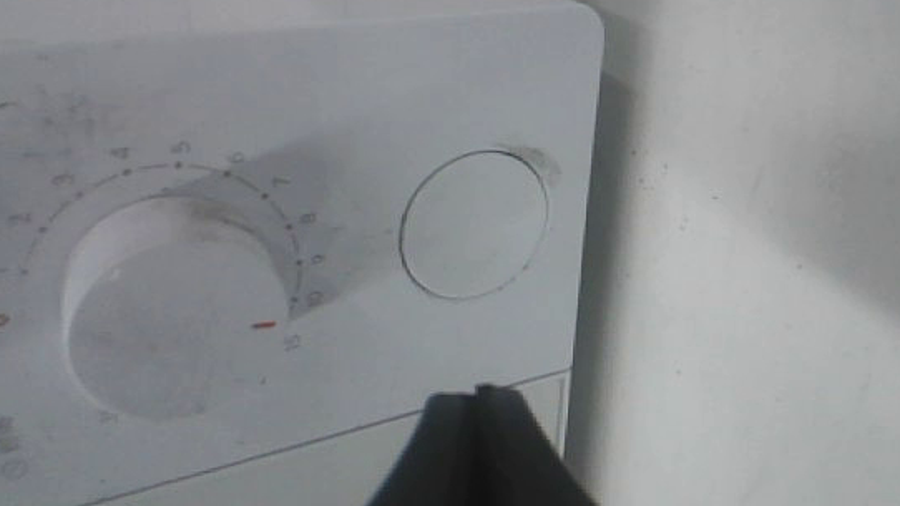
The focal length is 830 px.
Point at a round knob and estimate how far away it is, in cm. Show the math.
Location: (176, 309)
Endpoints: (155, 200), (191, 414)
Span in the image = √((191 - 155)² + (414 - 200)²) = 217 px
Physical span ≈ 3.9 cm
Depth = focal length · physical span / span in the image = 830 · 3.9 / 217 = 14.9 cm
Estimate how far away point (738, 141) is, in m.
0.164
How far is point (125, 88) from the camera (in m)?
0.138
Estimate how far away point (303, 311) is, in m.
0.168
